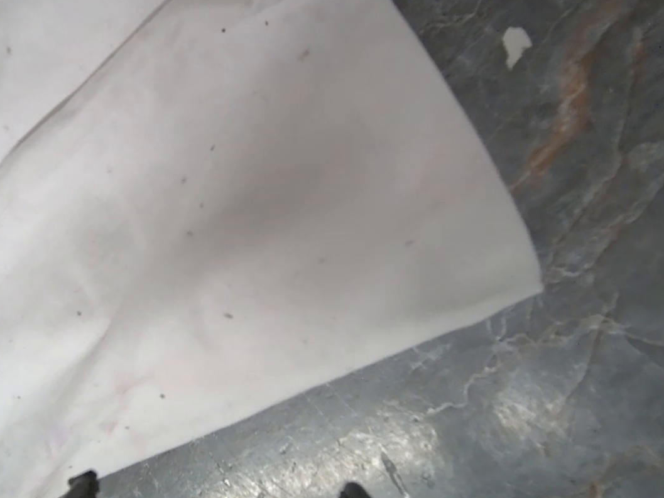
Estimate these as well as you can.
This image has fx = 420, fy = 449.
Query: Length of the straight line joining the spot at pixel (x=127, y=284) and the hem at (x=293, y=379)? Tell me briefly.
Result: That's roughly 2.9 inches.
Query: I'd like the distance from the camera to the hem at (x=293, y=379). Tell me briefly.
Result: 6.5 inches.
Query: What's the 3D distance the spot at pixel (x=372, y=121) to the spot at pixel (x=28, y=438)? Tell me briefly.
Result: approx 7.7 inches
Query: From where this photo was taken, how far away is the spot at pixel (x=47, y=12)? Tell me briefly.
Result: 5.5 inches, roughly.
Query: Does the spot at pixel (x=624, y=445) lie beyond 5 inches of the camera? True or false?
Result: True
